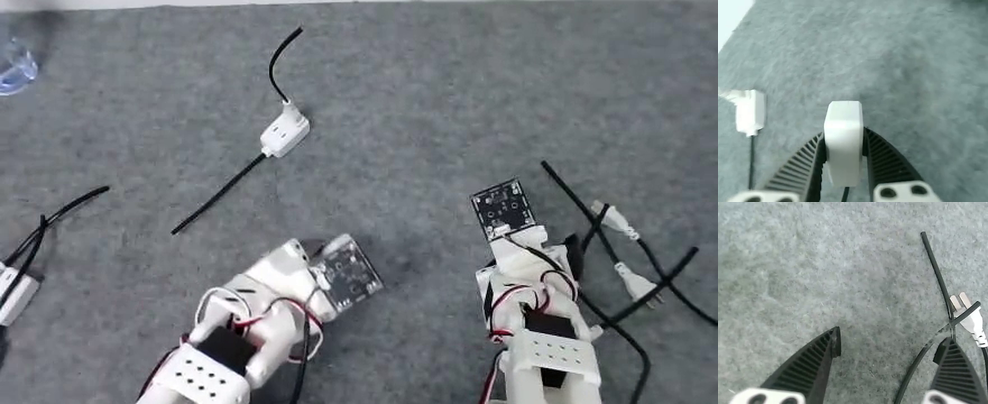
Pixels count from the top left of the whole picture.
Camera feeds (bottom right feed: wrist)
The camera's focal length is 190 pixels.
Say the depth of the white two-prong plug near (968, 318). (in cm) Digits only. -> 17.5
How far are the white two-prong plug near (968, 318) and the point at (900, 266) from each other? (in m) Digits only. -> 0.079
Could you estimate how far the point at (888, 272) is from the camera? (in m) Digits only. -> 0.176
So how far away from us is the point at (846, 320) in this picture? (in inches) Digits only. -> 6.0
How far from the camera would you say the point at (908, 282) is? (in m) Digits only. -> 0.182
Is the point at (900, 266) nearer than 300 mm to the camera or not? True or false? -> True
